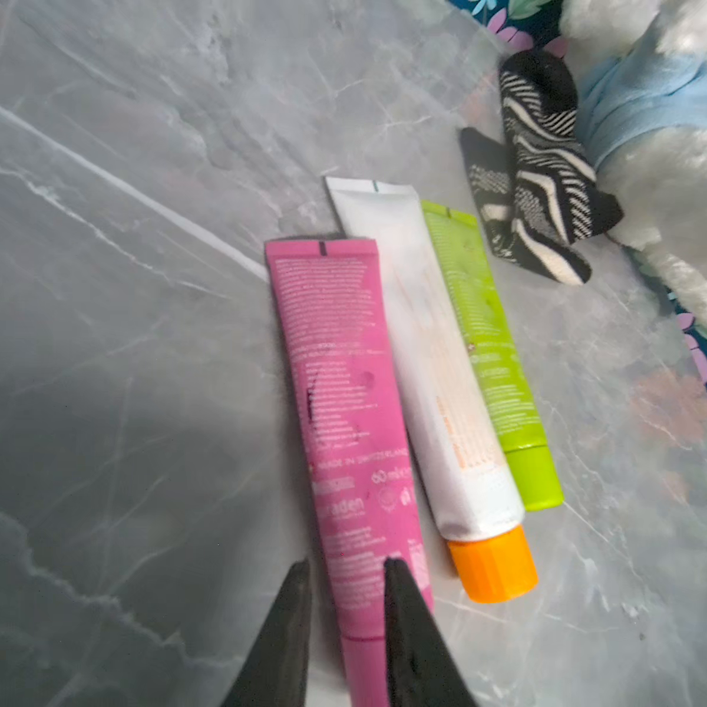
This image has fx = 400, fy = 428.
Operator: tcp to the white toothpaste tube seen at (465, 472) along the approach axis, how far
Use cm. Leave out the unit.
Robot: 4.9
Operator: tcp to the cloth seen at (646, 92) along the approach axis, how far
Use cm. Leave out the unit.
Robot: 29.4
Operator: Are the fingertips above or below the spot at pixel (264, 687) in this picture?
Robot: Above
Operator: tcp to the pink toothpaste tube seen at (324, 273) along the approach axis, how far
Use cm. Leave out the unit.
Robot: 8.2
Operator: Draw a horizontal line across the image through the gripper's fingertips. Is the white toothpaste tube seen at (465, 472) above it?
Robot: Yes
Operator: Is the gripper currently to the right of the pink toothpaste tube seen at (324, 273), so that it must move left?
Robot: Yes
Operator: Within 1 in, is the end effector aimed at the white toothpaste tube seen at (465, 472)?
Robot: No
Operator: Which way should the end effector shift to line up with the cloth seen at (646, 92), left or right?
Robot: right
